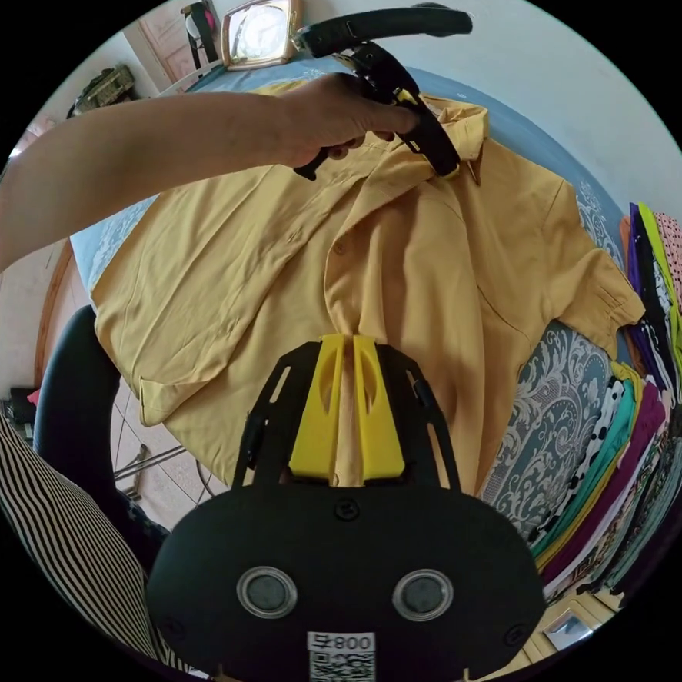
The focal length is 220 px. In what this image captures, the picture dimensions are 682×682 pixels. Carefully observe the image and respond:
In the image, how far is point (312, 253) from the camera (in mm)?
232

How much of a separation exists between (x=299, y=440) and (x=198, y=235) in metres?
0.318

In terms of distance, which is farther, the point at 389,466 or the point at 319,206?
the point at 319,206

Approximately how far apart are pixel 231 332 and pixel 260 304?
47mm

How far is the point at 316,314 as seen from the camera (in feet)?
0.751

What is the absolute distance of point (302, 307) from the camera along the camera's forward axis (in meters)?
0.228

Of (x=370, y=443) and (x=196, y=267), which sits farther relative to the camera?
(x=196, y=267)

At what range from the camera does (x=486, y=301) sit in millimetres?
208

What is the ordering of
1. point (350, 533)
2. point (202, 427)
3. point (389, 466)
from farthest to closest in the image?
point (202, 427) > point (389, 466) > point (350, 533)

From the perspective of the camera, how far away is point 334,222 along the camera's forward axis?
230 millimetres

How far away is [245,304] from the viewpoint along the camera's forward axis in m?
0.233

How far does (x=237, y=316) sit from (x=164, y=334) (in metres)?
0.118

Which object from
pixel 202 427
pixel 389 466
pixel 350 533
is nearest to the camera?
pixel 350 533

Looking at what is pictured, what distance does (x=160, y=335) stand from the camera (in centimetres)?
23.3

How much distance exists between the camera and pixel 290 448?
0.064 m

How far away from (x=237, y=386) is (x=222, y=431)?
0.189 ft

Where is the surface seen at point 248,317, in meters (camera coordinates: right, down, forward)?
(-0.104, -0.026, 0.230)

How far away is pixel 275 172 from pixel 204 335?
245 millimetres

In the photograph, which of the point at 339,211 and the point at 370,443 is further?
the point at 339,211

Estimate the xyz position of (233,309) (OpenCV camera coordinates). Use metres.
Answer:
(-0.126, -0.037, 0.233)

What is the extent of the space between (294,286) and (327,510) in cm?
21.7

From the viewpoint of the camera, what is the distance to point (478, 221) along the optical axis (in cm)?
21.3

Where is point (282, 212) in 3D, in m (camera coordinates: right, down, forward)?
(-0.075, -0.163, 0.242)
